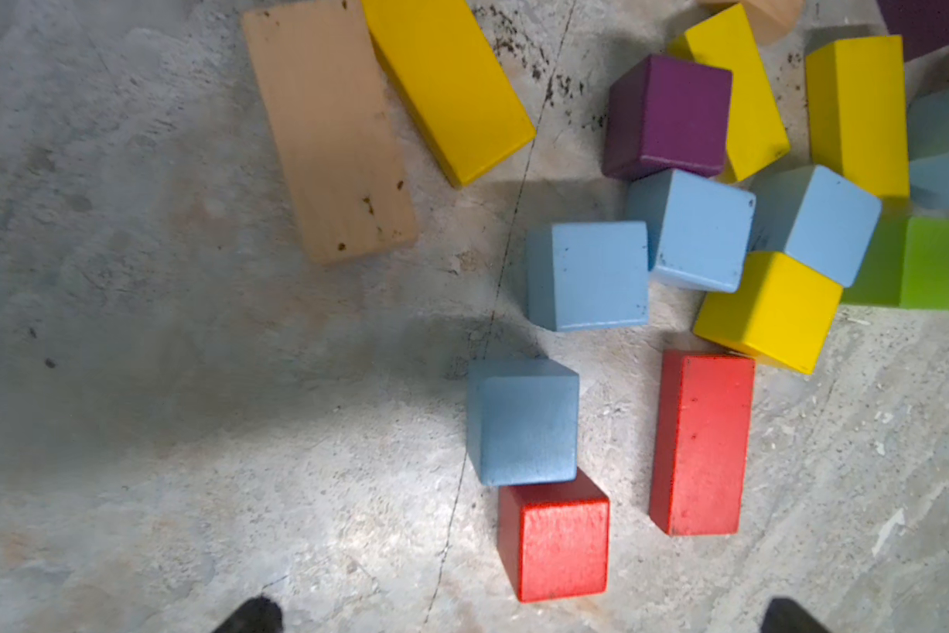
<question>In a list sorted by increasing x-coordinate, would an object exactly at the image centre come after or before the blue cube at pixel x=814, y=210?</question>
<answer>before</answer>
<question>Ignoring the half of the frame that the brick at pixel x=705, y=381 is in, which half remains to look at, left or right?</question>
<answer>left</answer>
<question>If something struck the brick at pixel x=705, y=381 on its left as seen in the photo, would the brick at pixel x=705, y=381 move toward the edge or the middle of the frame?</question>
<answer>the edge</answer>
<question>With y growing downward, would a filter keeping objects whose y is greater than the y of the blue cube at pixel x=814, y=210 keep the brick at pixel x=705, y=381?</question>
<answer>yes</answer>
